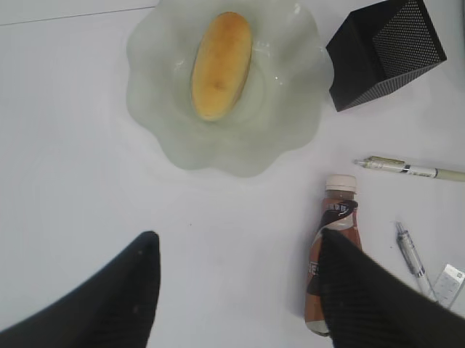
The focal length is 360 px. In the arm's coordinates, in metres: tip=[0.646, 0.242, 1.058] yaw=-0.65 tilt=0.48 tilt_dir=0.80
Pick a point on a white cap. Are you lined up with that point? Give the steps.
White cap: at (339, 183)
Spot straight below the gripper: (218, 218)
Offset right in the picture ~ 0.127 m
Offset up in the picture ~ 0.040 m
Picture right, in the arm's axes = (cos(yaw), sin(yaw)) = (cos(-0.65), sin(-0.65)) = (0.796, -0.605)
Picture up, in the arm's axes = (-sin(yaw), cos(yaw)) = (0.605, 0.796)
Move = offset right * picture right + offset up * picture up = 0.127 * (0.796, -0.605) + 0.040 * (0.605, 0.796) = (0.125, -0.045) m
New position = tip + move = (0.646, 0.242) + (0.125, -0.045) = (0.771, 0.197) m
Length of the move = sqrt(0.125**2 + (-0.045)**2) = 0.133 m
Lined up (within 0.02 m)? 0.133 >= 0.02, so no
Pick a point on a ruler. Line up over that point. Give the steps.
Ruler: at (447, 286)
Spot straight below the gripper: (218, 218)
Offset right in the picture ~ 0.265 m
Offset up in the picture ~ -0.076 m
Picture right, in the arm's axes = (cos(yaw), sin(yaw)) = (cos(-0.65), sin(-0.65)) = (0.796, -0.605)
Picture up, in the arm's axes = (-sin(yaw), cos(yaw)) = (0.605, 0.796)
Move = offset right * picture right + offset up * picture up = 0.265 * (0.796, -0.605) + (-0.076) * (0.605, 0.796) = (0.165, -0.221) m
New position = tip + move = (0.646, 0.242) + (0.165, -0.221) = (0.811, 0.021) m
Length of the move = sqrt(0.165**2 + (-0.221)**2) = 0.276 m
Already lined up (within 0.02 m)? 0.276 >= 0.02, so no
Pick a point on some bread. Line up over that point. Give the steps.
Bread: at (220, 72)
Spot straight below the gripper: (218, 218)
Offset right in the picture ~ -0.002 m
Offset up in the picture ~ 0.148 m
Picture right, in the arm's axes = (cos(yaw), sin(yaw)) = (cos(-0.65), sin(-0.65)) = (0.796, -0.605)
Picture up, in the arm's axes = (-sin(yaw), cos(yaw)) = (0.605, 0.796)
Move = offset right * picture right + offset up * picture up = -0.002 * (0.796, -0.605) + 0.148 * (0.605, 0.796) = (0.088, 0.119) m
New position = tip + move = (0.646, 0.242) + (0.088, 0.119) = (0.734, 0.361) m
Length of the move = sqrt(0.088**2 + 0.119**2) = 0.148 m
Already lined up (within 0.02 m)? 0.148 >= 0.02, so no
